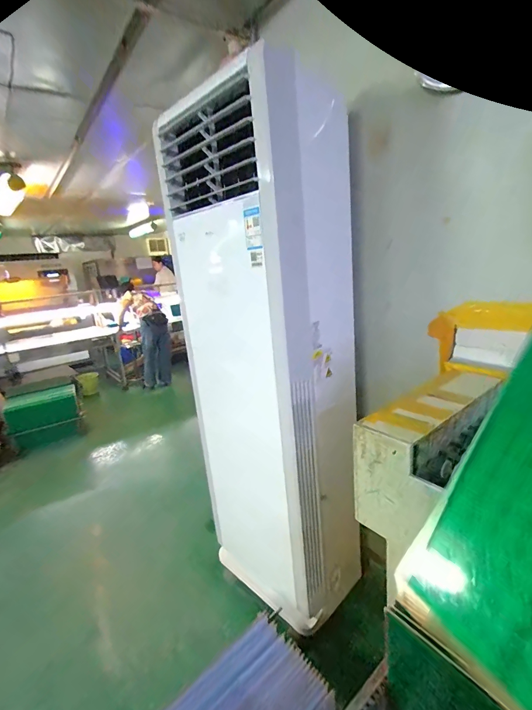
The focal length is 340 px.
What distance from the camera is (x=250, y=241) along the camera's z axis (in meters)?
1.103

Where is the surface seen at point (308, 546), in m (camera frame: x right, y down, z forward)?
(0.161, 0.729, 1.305)

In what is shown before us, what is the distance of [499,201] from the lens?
49.65 inches

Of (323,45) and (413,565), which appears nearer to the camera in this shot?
(413,565)

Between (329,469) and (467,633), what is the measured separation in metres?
0.882

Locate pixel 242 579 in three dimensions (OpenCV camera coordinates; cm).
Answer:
(-11.6, 112.8, 171.9)

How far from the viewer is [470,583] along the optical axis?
1.453 ft

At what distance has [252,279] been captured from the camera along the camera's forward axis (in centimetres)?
140.6

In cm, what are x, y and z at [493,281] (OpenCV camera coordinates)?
(90.8, -29.6, 137.1)

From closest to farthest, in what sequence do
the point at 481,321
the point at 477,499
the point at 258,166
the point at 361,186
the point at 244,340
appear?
the point at 477,499
the point at 258,166
the point at 481,321
the point at 361,186
the point at 244,340

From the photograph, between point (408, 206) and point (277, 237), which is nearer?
point (277, 237)

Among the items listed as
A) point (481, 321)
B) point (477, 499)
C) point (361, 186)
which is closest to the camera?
point (477, 499)

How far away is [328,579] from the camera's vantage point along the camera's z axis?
1.426 metres

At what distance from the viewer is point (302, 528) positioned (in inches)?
50.41

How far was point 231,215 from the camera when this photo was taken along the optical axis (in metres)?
1.222

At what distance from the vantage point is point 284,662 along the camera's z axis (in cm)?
107.4

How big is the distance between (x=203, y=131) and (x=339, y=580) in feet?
6.068

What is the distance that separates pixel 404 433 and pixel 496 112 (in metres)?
1.143

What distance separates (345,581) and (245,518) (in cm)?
55.2

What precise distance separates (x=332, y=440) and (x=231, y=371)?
599 millimetres

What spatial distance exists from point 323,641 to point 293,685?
0.438 metres

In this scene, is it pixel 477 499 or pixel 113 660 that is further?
pixel 113 660

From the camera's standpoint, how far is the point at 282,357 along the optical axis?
1.155 meters
